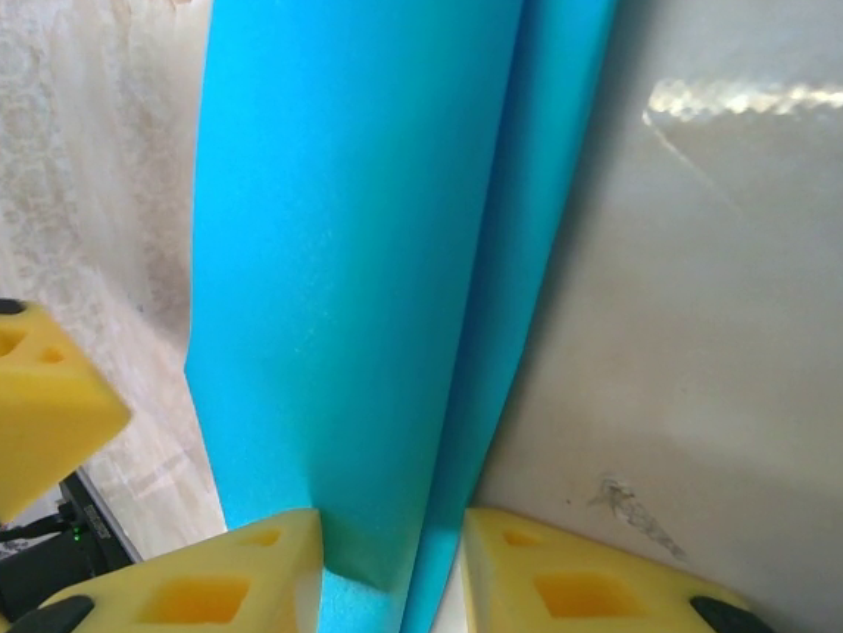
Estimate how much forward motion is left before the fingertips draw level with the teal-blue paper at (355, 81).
8 millimeters

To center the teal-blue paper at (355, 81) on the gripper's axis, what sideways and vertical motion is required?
5 millimeters to the left, 68 millimeters up

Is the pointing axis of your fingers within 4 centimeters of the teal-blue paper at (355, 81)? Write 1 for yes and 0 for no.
0

